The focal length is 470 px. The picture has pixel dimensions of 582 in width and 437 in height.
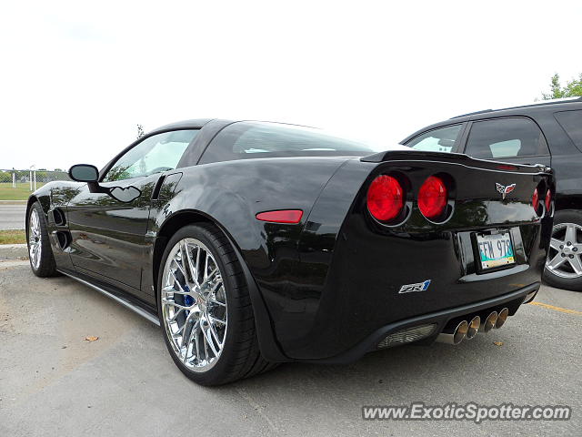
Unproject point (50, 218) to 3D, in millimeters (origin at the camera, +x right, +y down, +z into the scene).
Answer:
(-2057, -4, 4012)

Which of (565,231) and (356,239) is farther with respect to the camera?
(565,231)

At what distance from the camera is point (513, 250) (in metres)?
2.22

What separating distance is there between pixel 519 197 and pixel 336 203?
1061 millimetres

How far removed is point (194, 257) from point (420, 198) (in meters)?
1.10

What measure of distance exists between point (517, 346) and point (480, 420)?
97 centimetres

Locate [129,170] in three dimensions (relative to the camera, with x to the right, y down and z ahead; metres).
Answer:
(-1.14, -0.34, 3.32)

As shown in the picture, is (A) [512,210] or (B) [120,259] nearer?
(A) [512,210]

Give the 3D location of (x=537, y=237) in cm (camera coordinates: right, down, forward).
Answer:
(126, 10, 239)

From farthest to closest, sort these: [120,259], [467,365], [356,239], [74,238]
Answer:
[74,238]
[120,259]
[467,365]
[356,239]

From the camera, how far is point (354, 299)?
1710 millimetres

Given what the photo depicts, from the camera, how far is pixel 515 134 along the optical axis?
14.3ft

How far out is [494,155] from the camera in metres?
4.48

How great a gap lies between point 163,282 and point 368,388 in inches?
45.1

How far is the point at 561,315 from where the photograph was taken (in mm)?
3303

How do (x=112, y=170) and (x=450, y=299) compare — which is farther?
(x=112, y=170)

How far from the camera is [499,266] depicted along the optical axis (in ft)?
6.93

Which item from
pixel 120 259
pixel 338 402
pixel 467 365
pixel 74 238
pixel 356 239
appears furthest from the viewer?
pixel 74 238

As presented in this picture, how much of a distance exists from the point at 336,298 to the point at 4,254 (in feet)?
17.2

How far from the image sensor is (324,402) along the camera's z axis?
6.55 feet

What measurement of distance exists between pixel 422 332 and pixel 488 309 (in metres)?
0.49

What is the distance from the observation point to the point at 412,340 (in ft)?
6.12

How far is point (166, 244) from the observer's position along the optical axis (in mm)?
2494
